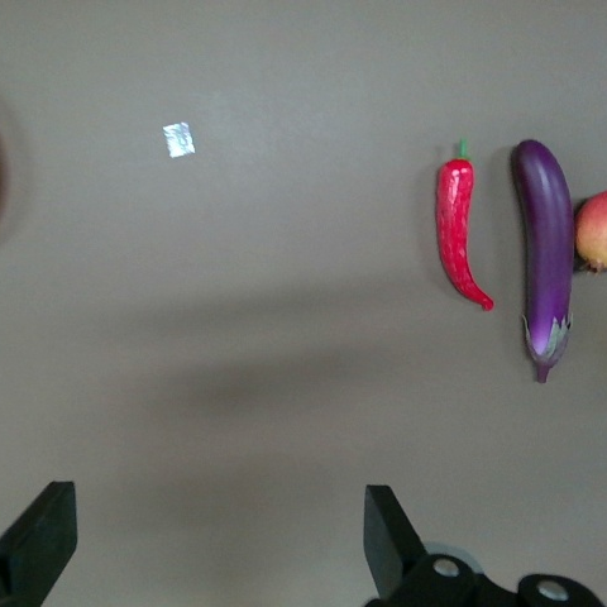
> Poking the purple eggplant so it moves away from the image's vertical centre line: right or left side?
Left
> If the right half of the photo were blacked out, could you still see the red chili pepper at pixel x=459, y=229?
No
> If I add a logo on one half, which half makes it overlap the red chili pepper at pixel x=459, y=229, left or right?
Right
